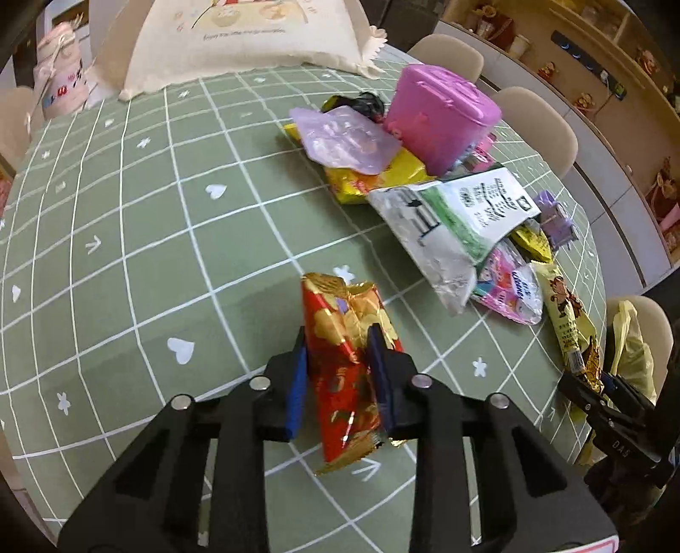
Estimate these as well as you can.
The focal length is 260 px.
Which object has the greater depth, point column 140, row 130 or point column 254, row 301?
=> point column 140, row 130
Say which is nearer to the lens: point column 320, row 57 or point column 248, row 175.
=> point column 248, row 175
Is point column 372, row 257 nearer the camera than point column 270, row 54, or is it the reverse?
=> point column 372, row 257
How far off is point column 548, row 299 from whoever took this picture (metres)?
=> 0.180
